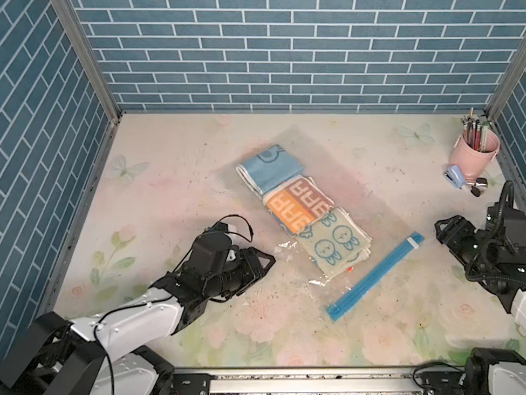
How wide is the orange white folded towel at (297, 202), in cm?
14.6
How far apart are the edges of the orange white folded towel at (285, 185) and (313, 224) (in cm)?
12.2
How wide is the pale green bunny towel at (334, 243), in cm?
14.2
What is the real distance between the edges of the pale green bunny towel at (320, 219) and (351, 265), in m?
0.128
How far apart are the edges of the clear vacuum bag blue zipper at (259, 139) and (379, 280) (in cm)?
50.3
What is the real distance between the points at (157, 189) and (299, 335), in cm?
51.9
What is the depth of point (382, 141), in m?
1.176
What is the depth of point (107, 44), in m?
1.083
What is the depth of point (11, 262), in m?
0.806
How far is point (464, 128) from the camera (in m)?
0.978
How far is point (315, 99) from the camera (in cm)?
124.0
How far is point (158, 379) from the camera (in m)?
0.641
